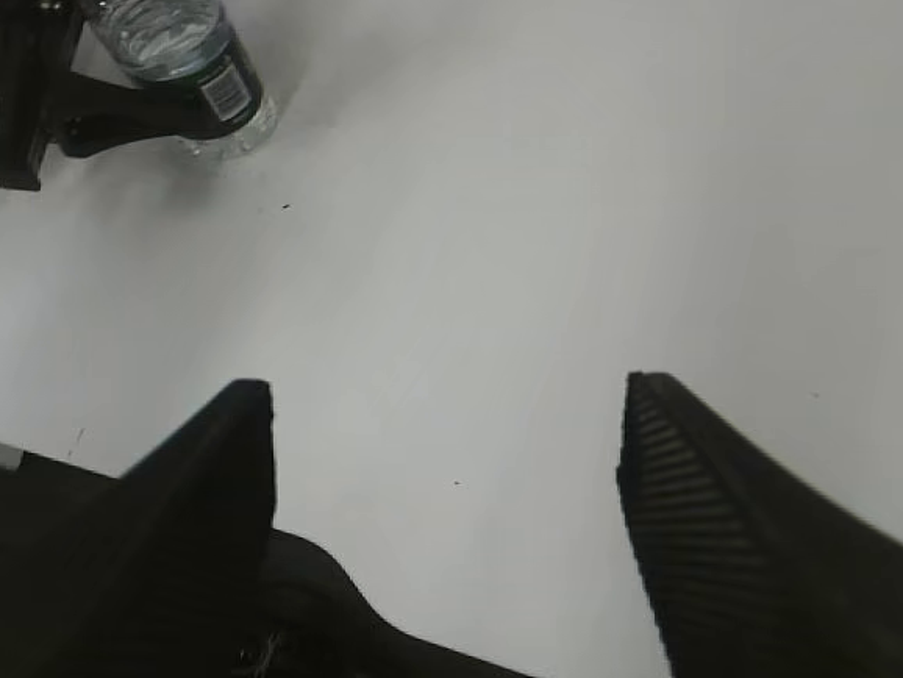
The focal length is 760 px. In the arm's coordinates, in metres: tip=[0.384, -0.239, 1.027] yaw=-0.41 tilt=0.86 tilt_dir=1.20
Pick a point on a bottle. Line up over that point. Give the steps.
Bottle: at (175, 44)
Spot straight below the gripper: (467, 563)
Offset right in the picture ≈ -0.136 m
Offset up in the picture ≈ 0.235 m
Picture right, in the arm's axes = (cos(yaw), sin(yaw)) = (cos(-0.41), sin(-0.41)) = (0.917, -0.399)
Picture up, in the arm's axes = (-sin(yaw), cos(yaw)) = (0.399, 0.917)
Move = offset right × picture right + offset up × picture up = -0.136 × (0.917, -0.399) + 0.235 × (0.399, 0.917) = (-0.031, 0.270) m
Goal = tip + move = (0.384, -0.239) + (-0.031, 0.270) = (0.353, 0.031) m
Length of the move = √((-0.031)² + 0.270²) = 0.272 m
Lined up already (within 0.02 m)? 0.272 ≥ 0.02, so no
